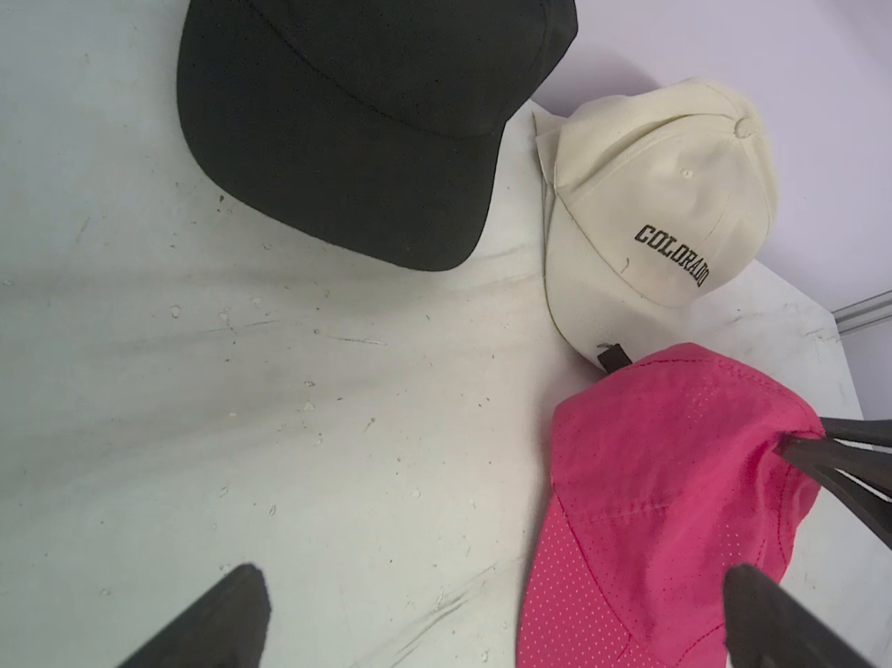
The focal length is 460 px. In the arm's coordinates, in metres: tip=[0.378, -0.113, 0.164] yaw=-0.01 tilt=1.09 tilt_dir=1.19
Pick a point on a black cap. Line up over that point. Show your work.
Black cap: pixel (371, 43)
Spot straight below the gripper: (310, 595)
Offset right in the picture ≈ -0.036 m (measured in the arm's xy plane; from this camera angle, the point appears right of the landing spot)
Offset up in the picture ≈ 0.225 m
Picture right, in the arm's axes = (cos(yaw), sin(yaw)) = (cos(-0.01), sin(-0.01)) = (1.000, -0.010)
Picture up, in the arm's axes = (-sin(yaw), cos(yaw)) = (0.010, 1.000)
Move = offset right · picture right + offset up · picture up = -0.036 · (1.000, -0.010) + 0.225 · (0.010, 1.000) = (-0.034, 0.225) m
Goal = tip + move = (0.378, -0.113) + (-0.034, 0.225) = (0.344, 0.112) m
Length of the move = √((-0.034)² + 0.225²) = 0.228 m
Lined up already (within 0.02 m)? 0.228 ≥ 0.02, so no
